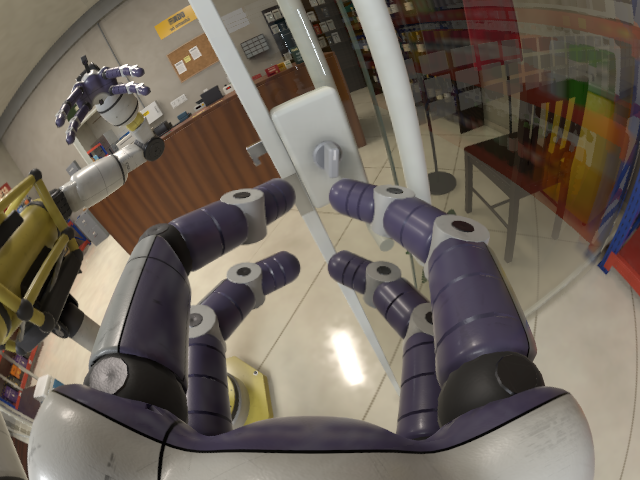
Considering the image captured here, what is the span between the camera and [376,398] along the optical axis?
1002 millimetres

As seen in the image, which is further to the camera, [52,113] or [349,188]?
[52,113]

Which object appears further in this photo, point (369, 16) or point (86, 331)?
point (86, 331)

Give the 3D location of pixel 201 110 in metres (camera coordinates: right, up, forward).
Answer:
(-1.177, 1.286, 2.293)

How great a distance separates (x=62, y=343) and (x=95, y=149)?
6504 millimetres

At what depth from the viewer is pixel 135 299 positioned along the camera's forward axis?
67mm

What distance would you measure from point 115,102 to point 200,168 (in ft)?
5.728

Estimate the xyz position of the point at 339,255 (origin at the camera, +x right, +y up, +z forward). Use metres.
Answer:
(0.015, -0.012, 0.206)

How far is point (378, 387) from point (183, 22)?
519.0 centimetres

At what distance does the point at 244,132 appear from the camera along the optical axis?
226.3cm

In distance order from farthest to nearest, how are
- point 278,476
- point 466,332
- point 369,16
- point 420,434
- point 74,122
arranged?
1. point 74,122
2. point 369,16
3. point 420,434
4. point 466,332
5. point 278,476

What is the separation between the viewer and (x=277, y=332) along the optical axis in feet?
4.712

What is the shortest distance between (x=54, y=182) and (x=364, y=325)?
6734 mm

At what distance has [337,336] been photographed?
129.3cm

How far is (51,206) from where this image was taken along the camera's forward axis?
549 mm

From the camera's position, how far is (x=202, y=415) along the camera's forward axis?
0.090 m

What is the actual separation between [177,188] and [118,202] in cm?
72.6

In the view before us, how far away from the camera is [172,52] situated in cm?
321.3

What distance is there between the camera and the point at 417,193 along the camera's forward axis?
0.256 meters

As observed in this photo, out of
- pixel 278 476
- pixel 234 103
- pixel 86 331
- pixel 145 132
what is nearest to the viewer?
pixel 278 476

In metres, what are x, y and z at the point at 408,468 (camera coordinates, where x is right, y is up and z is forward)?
(0.014, -0.035, 0.029)

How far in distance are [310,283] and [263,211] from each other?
4.864 ft
